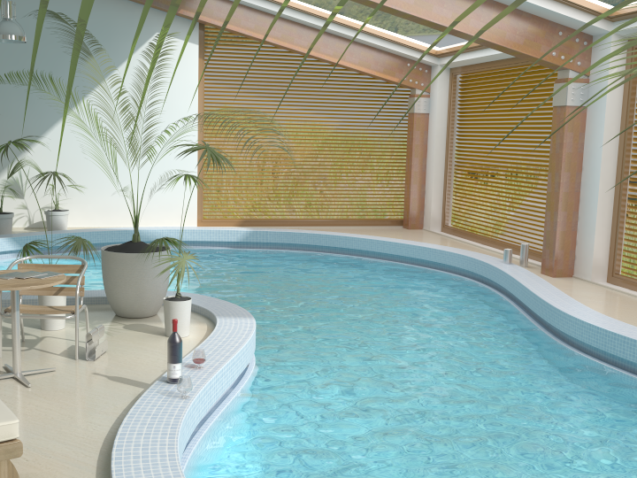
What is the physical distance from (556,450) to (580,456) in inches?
6.3

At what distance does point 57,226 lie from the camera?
13.1 m

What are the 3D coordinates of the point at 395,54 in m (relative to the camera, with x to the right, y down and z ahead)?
(1.41, -3.38, 14.53)

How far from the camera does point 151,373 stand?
18.7ft

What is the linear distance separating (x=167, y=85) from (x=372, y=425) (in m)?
9.70

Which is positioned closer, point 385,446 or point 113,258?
point 385,446

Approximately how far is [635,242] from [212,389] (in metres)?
6.57

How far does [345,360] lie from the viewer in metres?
7.13

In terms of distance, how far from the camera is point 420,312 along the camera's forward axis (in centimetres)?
921

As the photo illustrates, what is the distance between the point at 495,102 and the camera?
43.8 feet

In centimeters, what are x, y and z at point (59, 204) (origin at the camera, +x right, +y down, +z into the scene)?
(-455, -60, 1361)

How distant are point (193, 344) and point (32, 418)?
1.93m

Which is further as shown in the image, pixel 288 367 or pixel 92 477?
pixel 288 367

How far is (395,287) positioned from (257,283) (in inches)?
73.6

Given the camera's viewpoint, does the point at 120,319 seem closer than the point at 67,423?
No

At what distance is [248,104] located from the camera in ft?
48.3

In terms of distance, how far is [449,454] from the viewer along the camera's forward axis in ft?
16.7

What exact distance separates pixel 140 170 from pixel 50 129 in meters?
1.66

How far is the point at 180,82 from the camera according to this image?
1388 cm

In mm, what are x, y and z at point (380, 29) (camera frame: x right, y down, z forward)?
(1102, -3712, 14054)

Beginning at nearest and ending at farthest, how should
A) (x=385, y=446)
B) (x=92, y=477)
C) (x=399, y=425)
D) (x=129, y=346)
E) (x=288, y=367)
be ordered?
1. (x=92, y=477)
2. (x=385, y=446)
3. (x=399, y=425)
4. (x=129, y=346)
5. (x=288, y=367)

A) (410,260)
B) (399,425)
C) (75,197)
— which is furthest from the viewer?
(75,197)

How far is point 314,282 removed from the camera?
10788mm
